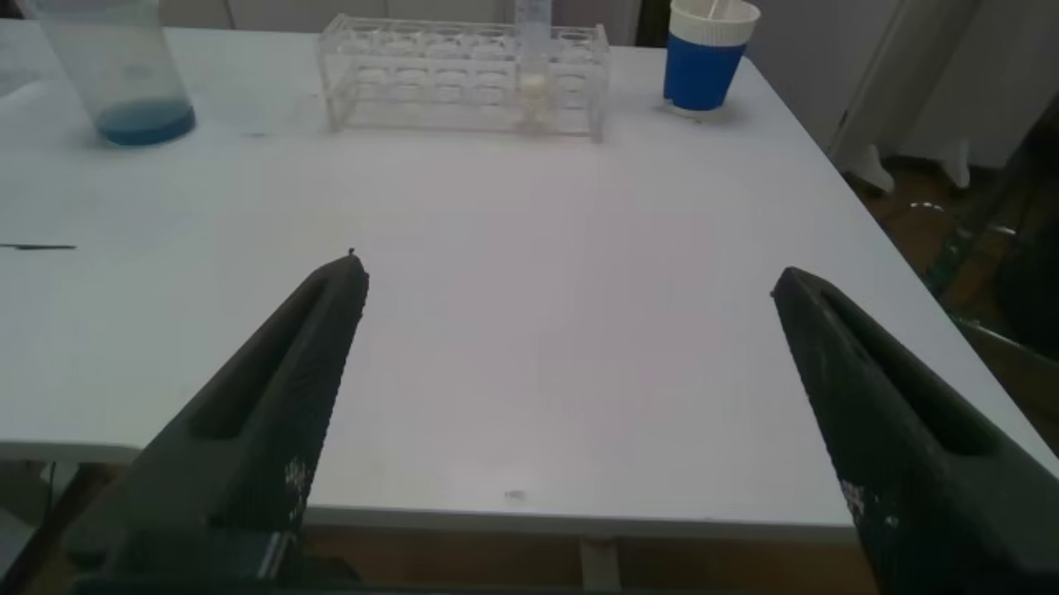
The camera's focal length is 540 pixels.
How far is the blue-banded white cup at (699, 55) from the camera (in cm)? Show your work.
True size ≈ 6.2 cm
Endpoints: (668, 53), (739, 58)
Size in the image = sqrt((739 - 668)^2 + (58 - 53)^2) = 71 px
Distance = focal length * true size / size in the image = 540 * 6.2 / 71 = 47.2 cm
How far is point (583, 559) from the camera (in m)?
0.25
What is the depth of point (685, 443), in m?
0.26
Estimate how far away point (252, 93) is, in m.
0.52
